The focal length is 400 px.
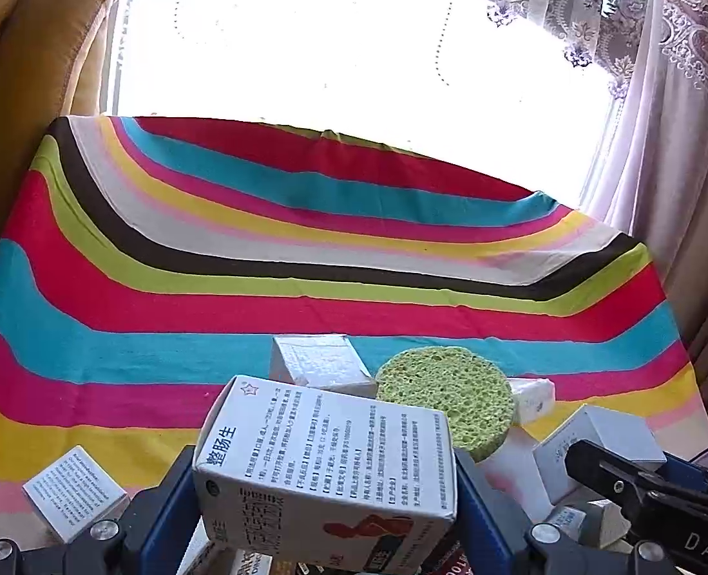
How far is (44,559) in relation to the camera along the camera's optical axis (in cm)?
5.0

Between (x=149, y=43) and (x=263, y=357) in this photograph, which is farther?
(x=149, y=43)

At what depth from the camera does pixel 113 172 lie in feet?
1.290

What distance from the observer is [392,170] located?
27.17 inches

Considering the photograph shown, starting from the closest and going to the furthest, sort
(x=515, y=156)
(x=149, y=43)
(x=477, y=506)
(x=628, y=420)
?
(x=477, y=506) < (x=628, y=420) < (x=149, y=43) < (x=515, y=156)

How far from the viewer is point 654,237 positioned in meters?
0.566

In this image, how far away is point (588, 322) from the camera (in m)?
0.555

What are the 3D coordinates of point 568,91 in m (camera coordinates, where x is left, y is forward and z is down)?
(-0.473, 0.710, -0.447)

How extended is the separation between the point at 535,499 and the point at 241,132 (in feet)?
2.031

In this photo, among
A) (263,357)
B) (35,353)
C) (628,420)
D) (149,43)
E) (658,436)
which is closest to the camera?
(628,420)

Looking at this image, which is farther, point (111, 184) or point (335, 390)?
point (111, 184)

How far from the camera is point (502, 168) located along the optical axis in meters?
0.779

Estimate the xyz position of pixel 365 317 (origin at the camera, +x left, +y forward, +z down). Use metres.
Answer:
(-0.012, 0.406, 0.031)

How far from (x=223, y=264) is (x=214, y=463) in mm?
379

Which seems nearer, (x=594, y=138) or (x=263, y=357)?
(x=263, y=357)

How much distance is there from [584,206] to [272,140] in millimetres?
690

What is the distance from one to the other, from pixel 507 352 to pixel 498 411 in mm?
244

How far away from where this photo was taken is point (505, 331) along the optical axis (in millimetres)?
459

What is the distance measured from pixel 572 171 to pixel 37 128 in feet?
3.217

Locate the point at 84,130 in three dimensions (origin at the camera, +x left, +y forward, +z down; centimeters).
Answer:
(27.6, 32.6, -17.9)

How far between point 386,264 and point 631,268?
16.77 inches

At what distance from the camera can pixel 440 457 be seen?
9.8cm

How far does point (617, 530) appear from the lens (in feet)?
0.625
